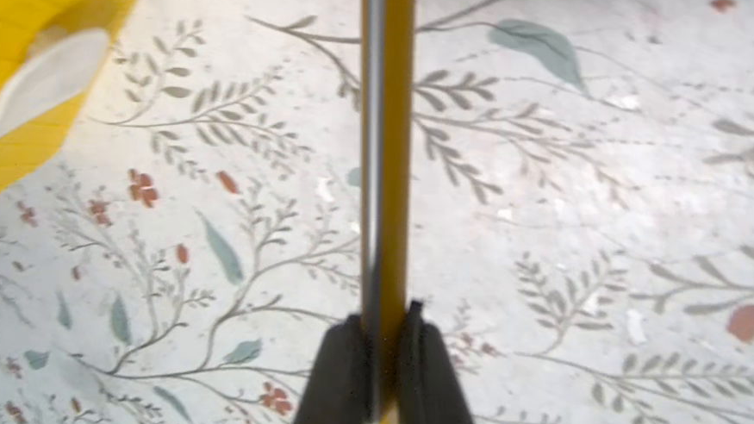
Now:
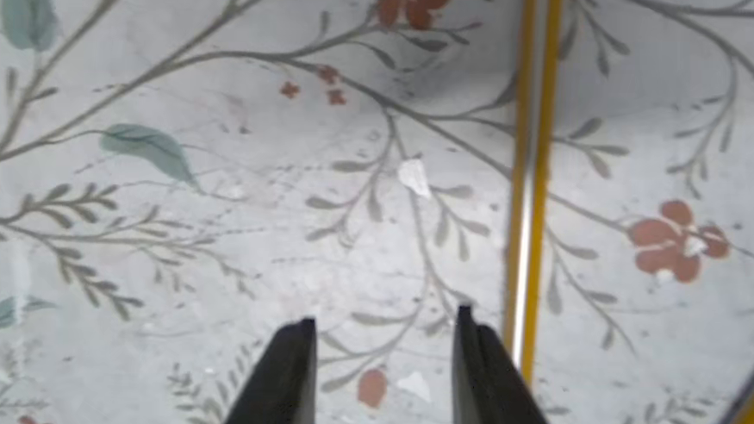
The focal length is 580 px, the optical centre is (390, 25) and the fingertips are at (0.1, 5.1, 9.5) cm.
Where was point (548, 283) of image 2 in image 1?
out of view
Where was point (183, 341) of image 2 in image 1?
[539, 234]
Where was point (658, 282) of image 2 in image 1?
out of view
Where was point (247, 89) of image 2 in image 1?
out of view
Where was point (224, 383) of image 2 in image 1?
[574, 280]
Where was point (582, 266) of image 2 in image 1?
out of view
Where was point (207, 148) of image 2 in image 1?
[604, 53]
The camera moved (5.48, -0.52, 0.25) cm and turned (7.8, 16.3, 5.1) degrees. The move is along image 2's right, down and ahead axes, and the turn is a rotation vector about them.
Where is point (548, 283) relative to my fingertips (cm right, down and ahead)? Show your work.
In image 1: out of view, so can't triangulate
Depth by eye ≈ 13.0 cm
Right of the camera ≈ 3.6 cm
Down from the camera ≈ 5.4 cm
From the fingertips = (right, down, depth) − fingertips = (3.6, 5.4, 13.0) − (0.1, 5.1, 9.5) = (3.5, 0.3, 3.5) cm
Between the fingers? no
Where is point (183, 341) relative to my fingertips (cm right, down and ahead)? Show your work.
In image 1: (539, 234)
Lens distortion: small
Without the rotation = (539, 234) rotated by (-7.8, -16.3, -5.1) degrees = (396, 312)
Parallax in x = 396 − 183 = 213 px
Pixels from centre = 396 − 390 = 6 px
Depth = (focal length × move right − pixels from centre × move ahead) ÷ parallax = (580 × 5.48 − 6 × 0.25) ÷ 213 = (3178.4 − 1.5) ÷ 213 = 3176.9 ÷ 213 = 14.9 cm
Right of the camera ≈ -5.3 cm
Down from the camera ≈ 7.6 cm
From the fingertips = (right, down, depth) − fingertips = (-5.3, 7.6, 14.9) − (0.1, 5.1, 9.5) = (-5.4, 2.5, 5.4) cm
Between the fingers? no
